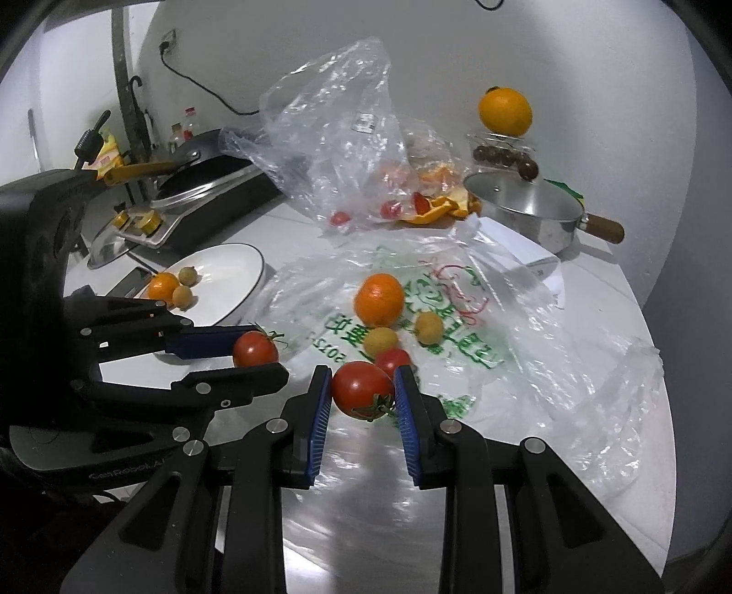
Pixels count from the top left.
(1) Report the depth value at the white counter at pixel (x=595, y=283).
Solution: Depth: 251mm.
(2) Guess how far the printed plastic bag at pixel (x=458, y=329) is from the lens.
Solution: 229mm, roughly.
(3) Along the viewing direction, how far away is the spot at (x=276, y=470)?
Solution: It's 64mm away.
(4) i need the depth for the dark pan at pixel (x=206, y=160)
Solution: Roughly 470mm from the viewpoint.
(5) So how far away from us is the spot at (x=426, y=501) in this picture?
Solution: 130mm.
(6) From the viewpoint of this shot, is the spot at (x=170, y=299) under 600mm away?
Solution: Yes
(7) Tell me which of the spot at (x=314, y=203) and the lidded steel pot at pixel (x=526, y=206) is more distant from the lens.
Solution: That's the spot at (x=314, y=203).
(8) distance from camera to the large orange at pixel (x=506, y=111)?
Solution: I'd say 332mm.
